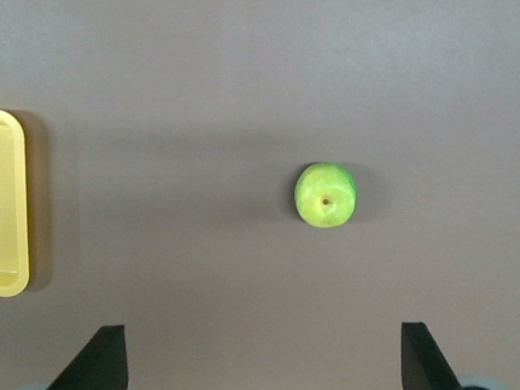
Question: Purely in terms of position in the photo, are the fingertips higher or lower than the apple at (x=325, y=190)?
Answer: lower

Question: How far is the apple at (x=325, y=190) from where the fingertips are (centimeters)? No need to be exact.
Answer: about 41 centimeters

